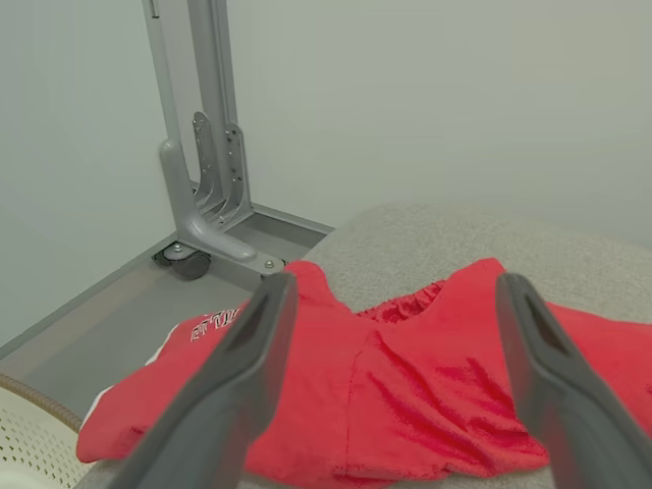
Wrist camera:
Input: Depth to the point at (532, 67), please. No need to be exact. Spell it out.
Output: fifty-six centimetres
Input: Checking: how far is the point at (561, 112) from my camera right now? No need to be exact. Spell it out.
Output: fifty-six centimetres
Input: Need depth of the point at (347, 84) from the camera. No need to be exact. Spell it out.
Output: sixty-seven centimetres
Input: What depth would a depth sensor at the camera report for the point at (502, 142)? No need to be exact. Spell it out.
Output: sixty-one centimetres
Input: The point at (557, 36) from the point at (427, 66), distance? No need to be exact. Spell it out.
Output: fifteen centimetres
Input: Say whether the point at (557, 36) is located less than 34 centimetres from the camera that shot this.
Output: no
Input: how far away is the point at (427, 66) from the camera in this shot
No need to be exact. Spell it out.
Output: sixty-one centimetres
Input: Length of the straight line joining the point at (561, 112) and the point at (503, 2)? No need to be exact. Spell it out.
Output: fourteen centimetres
